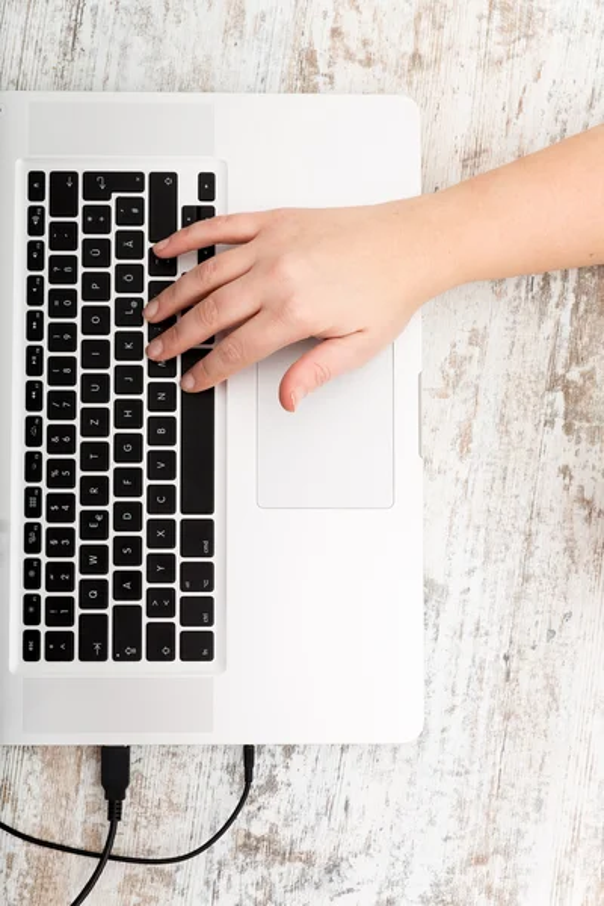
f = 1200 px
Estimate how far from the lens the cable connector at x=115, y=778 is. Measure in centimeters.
68.9
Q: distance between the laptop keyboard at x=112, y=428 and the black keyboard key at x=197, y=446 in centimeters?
4.8
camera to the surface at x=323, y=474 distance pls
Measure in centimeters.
67.0
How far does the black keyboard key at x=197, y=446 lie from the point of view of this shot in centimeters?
66.4
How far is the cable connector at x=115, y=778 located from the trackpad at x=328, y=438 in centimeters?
23.1
